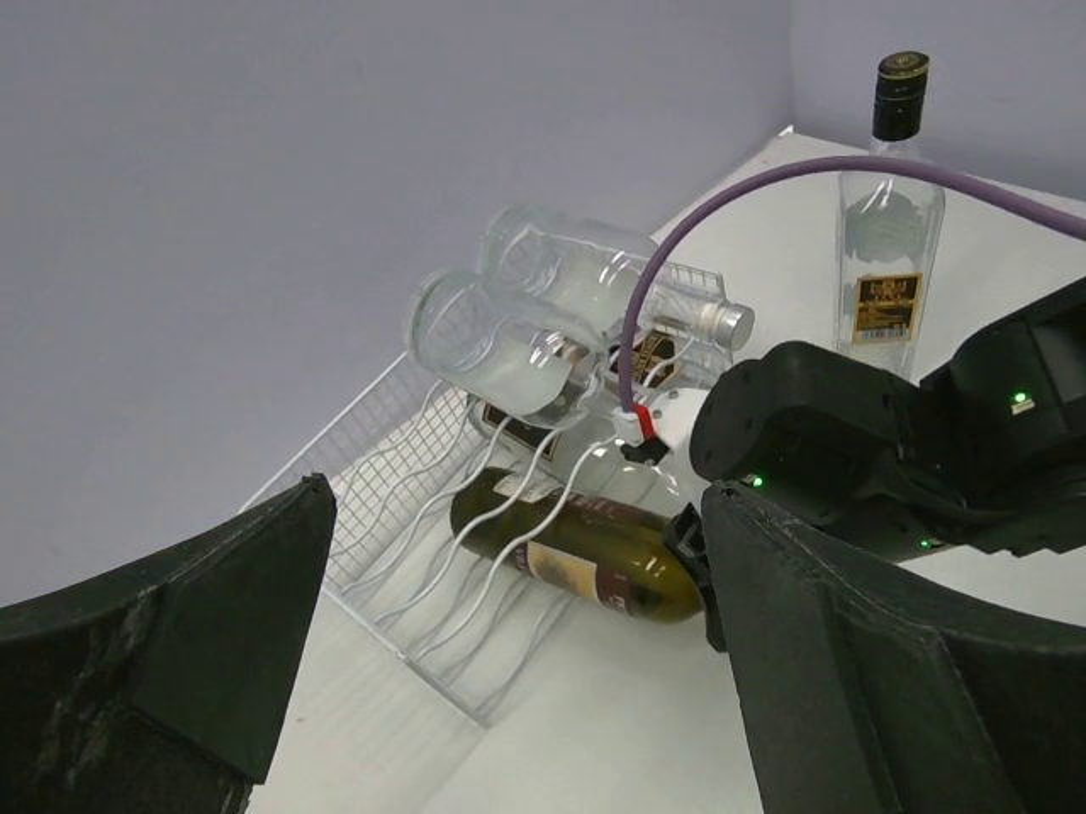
(1) Where the wine bottle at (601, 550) is the reference, is the label right or left of it in the photo?
Solution: right
(2) Is the label under 8 centimetres wide? Reply YES or NO.
Solution: YES
(3) The wine bottle stays where it is. Does the label need to move up or down in the image to get there?
Solution: down
